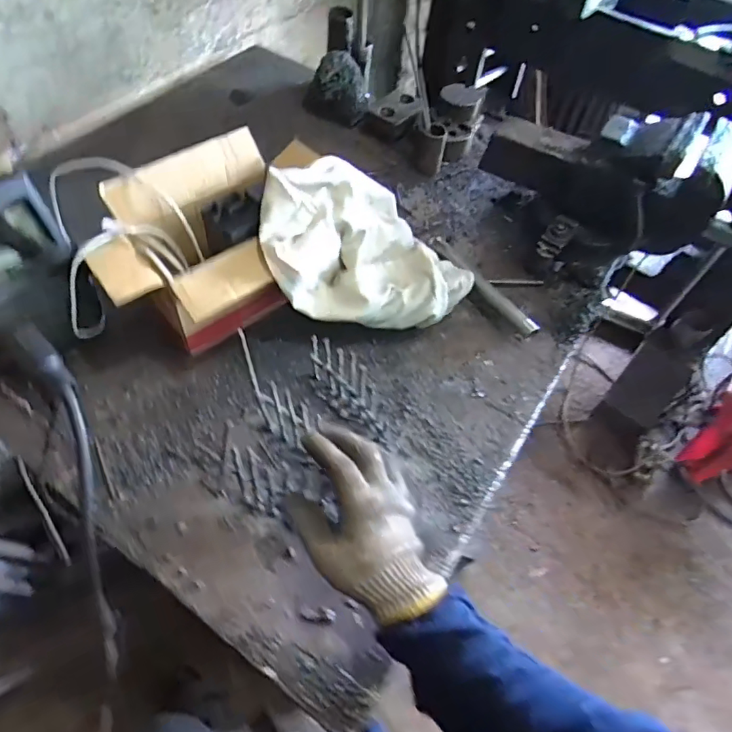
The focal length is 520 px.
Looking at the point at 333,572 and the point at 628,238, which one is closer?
the point at 333,572

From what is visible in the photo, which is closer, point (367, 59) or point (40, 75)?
point (40, 75)

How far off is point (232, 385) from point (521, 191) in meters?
0.586

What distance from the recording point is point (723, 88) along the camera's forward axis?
114.7 cm

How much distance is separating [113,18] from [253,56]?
0.301 meters

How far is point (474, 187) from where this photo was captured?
0.914 m

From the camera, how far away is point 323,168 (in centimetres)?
63.2

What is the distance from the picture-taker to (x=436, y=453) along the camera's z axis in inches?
24.82

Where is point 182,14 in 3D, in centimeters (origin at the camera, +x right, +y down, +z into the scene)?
(-36.8, -70.4, 100.0)

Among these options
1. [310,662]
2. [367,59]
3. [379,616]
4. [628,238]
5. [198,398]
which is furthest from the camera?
[367,59]

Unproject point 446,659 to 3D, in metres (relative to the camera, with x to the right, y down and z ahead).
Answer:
(0.065, 0.237, 0.429)

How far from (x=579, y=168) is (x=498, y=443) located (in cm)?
41.2

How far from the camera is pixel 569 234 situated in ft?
2.507

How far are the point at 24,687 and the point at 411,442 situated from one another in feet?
3.686

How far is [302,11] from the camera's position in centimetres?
126.2

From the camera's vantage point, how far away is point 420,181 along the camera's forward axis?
3.032ft

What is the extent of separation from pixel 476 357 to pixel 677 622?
124.8 centimetres

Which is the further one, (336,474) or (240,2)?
(240,2)

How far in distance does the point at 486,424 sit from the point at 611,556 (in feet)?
3.786

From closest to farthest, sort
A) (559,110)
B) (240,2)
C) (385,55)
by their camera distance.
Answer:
(240,2) < (385,55) < (559,110)

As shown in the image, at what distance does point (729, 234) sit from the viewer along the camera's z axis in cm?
75.6

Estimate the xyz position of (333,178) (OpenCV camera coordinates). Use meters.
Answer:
(-0.041, -0.232, 0.630)

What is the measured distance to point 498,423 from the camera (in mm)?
662
